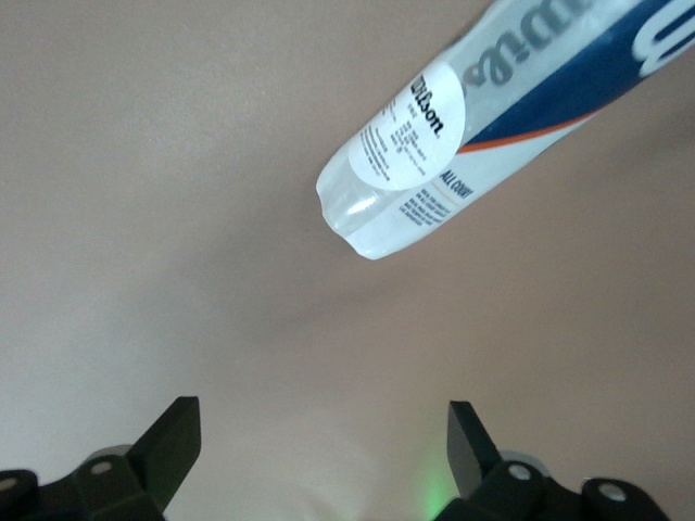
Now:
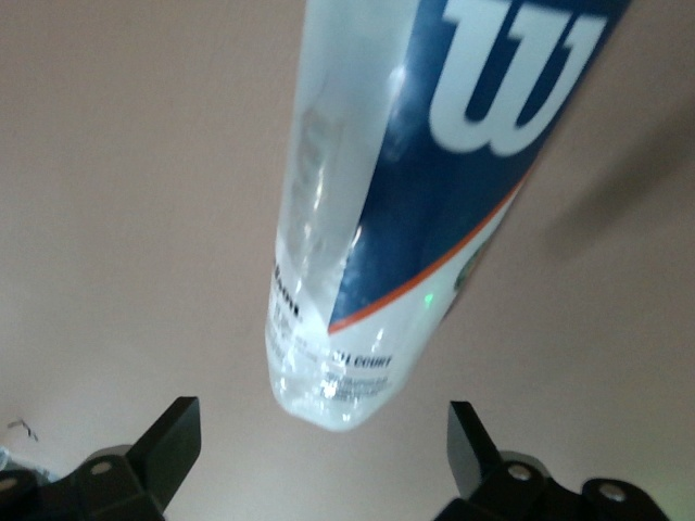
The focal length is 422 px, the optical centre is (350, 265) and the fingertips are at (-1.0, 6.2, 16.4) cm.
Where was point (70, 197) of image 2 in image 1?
out of view
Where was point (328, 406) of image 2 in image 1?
[386, 226]
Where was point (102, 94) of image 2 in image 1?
out of view
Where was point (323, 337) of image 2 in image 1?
[448, 154]
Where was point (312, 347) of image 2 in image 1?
[428, 162]
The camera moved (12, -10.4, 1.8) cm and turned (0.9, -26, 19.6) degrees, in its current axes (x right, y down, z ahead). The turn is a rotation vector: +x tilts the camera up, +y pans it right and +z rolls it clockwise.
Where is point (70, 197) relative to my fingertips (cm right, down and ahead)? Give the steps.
In image 1: out of view, so can't triangulate
Depth ~ 27.2 cm
Right of the camera ~ -18.3 cm
Down from the camera ~ -4.4 cm
Offset = (right, down, depth) - fingertips = (-18.3, -4.4, 27.2) - (-1.0, 6.2, 16.4) = (-17.3, -10.6, 10.8) cm
Between the fingers? no
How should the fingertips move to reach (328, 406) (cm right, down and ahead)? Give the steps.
In image 1: (386, 226)
Lens distortion: small
Corrected for the turn = (386, 226) rotated by (-0.9, 26, -19.6) degrees = (580, 180)
Shift in x = 580 - 328 = 252 px
Pixels from centre = 580 - 350 = 230 px
Depth = (focal length * move right - pixels from centre * move ahead) / shift = (422 * 12 - 230 * 1.8) / 252 = (5064 - 414) / 252 = 4650 / 252 = 18.5 cm
Right of the camera = (x - centre x) * depth / focal length = (328 - 350) * 18.5 / 422 = -1.0 cm
Down from the camera = (y - centre y) * depth / focal length = (406 - 265) * 18.5 / 422 = 6.2 cm
Offset = (right, down, depth) - fingertips = (-1.0, 6.2, 18.5) - (-1.0, 6.2, 16.4) = (0.0, 0.0, 2.1) cm
Between the fingers? no
